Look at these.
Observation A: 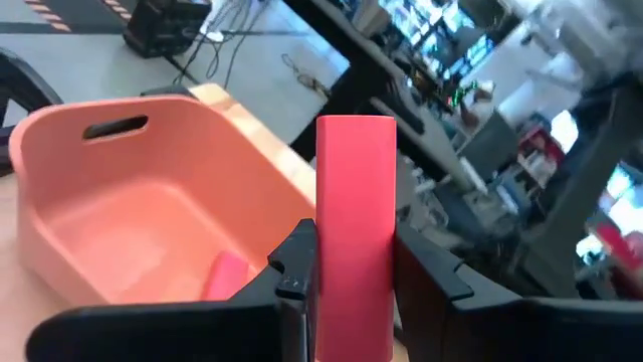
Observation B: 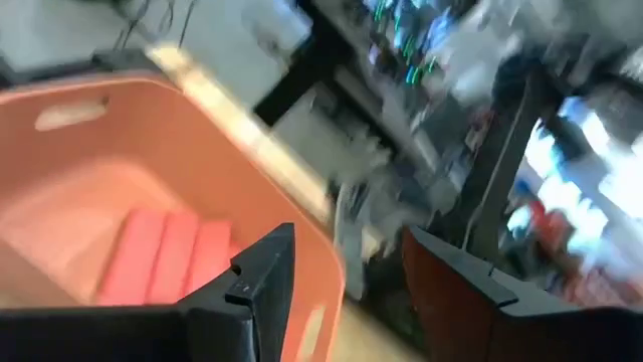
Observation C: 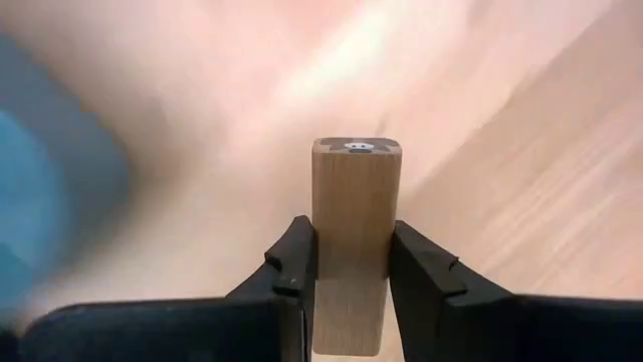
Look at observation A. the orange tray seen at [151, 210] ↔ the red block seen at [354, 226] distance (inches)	8.1
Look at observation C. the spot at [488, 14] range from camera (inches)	6.7
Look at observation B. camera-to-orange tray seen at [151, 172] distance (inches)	10.2
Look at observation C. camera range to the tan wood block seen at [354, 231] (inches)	3.7
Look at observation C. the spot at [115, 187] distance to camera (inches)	6.6
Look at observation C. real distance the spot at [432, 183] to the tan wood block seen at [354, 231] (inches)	4.0
